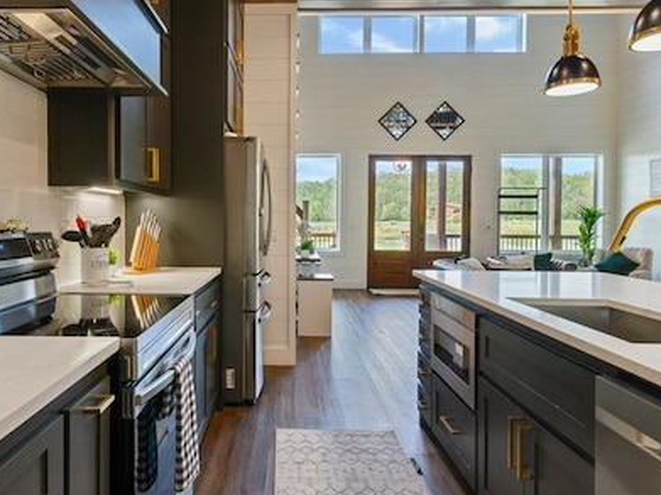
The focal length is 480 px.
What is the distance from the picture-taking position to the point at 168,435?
1519 millimetres

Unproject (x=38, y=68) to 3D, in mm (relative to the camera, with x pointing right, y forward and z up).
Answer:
(-1070, 1615, 655)

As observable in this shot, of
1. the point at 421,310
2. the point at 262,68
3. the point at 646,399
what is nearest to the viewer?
the point at 646,399

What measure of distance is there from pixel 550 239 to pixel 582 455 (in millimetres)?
8550

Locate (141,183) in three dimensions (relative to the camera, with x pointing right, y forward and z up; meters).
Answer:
(-0.96, 2.31, 0.32)

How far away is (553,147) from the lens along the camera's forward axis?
9140 mm

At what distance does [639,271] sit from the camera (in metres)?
6.63

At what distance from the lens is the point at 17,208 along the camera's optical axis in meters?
1.75

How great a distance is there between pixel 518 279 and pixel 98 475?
2.13 m

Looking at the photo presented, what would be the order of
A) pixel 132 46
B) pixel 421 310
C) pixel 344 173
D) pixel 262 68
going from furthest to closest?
pixel 344 173 > pixel 262 68 > pixel 421 310 > pixel 132 46

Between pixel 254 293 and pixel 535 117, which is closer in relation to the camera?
pixel 254 293

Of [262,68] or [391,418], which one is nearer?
[391,418]

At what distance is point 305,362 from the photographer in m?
4.15

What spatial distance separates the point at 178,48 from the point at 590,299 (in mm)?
2606

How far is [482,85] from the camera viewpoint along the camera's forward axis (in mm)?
8959

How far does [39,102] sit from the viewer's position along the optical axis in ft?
6.21

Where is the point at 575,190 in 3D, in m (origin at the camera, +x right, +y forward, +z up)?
(4.39, 9.26, 1.07)

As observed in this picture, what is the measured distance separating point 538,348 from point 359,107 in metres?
7.75

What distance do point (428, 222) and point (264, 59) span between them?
577 centimetres

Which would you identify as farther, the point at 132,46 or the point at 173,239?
the point at 173,239

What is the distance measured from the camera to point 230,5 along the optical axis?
3.05m

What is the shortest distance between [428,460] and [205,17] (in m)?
2.85

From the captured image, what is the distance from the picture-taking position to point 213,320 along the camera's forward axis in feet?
9.11
